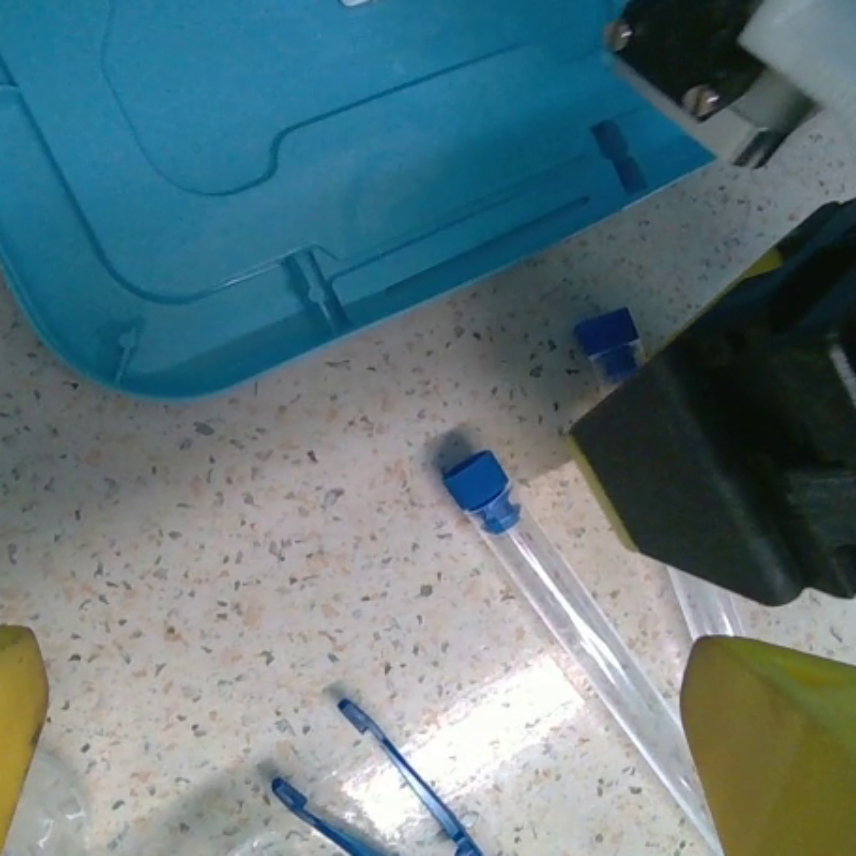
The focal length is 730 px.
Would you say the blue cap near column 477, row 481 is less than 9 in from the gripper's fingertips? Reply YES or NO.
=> YES
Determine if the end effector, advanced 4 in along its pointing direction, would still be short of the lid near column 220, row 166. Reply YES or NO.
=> YES
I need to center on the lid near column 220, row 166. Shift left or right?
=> left
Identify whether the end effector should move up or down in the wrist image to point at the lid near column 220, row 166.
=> up
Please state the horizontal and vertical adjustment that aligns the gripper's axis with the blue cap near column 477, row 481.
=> right: 1.2 in, then down: 1.3 in
